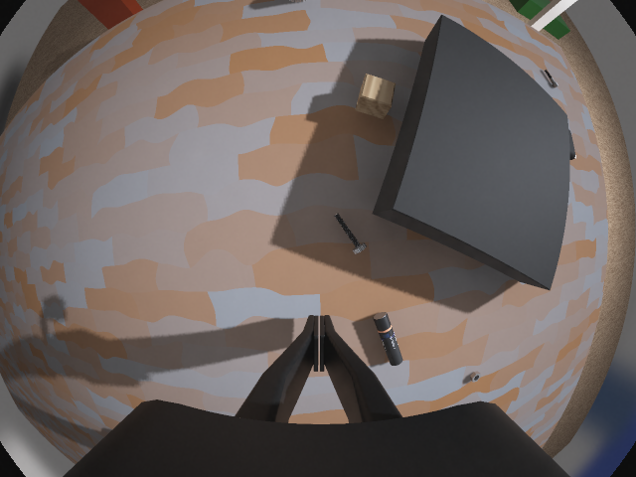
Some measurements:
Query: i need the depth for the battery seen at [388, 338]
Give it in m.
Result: 0.149 meters.
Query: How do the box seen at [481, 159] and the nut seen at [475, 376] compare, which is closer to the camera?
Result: The box.
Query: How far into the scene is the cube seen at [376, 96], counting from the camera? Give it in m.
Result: 0.130 meters.
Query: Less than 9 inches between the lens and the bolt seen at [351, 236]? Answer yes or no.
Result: Yes.
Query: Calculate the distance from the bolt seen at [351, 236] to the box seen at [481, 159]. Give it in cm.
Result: 9.9 centimeters.
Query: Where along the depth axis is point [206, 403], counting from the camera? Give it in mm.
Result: 160 millimeters.
